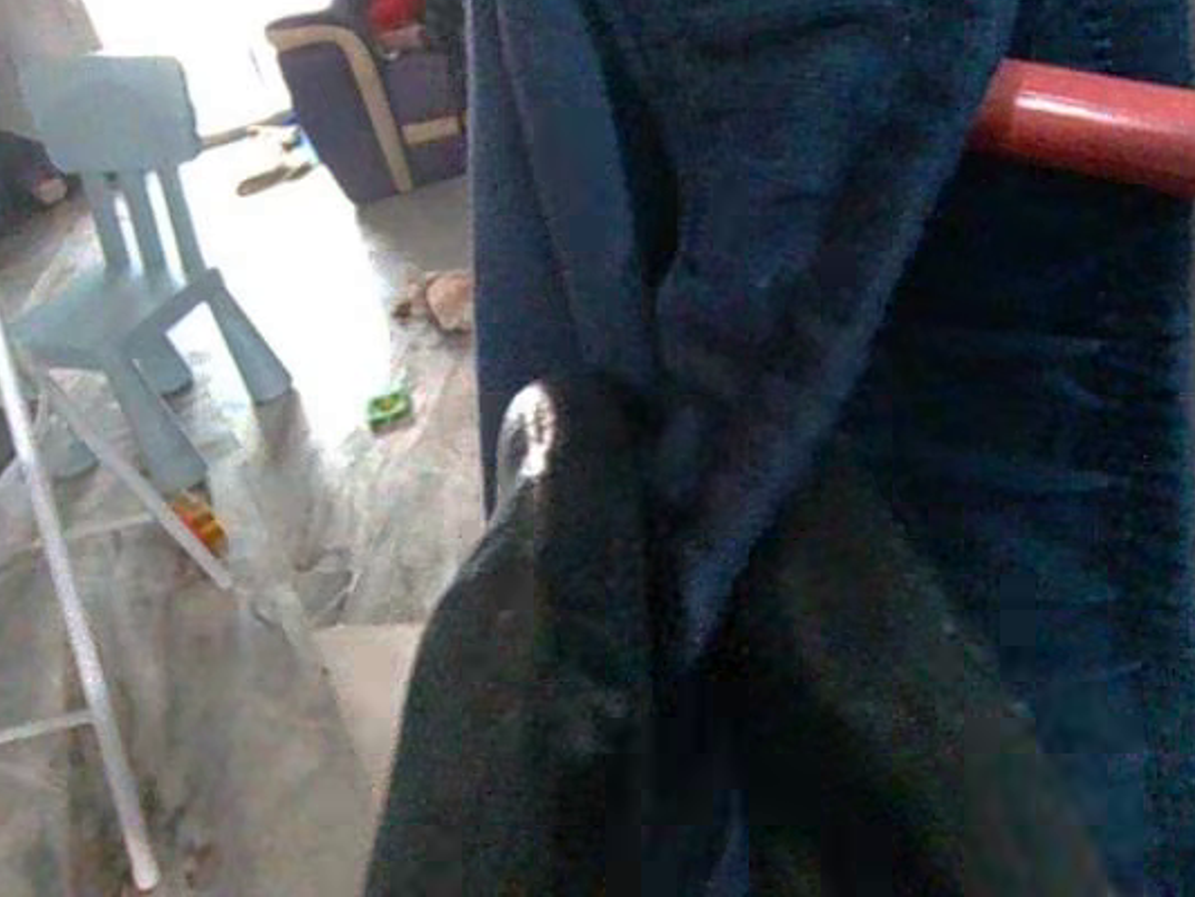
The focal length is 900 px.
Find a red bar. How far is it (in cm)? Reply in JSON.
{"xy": [1184, 144], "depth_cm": 9.4}
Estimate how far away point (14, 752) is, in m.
1.022
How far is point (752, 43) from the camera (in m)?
0.083
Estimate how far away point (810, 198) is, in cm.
7.6
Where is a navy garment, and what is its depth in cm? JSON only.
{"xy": [743, 28], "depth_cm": 8.4}
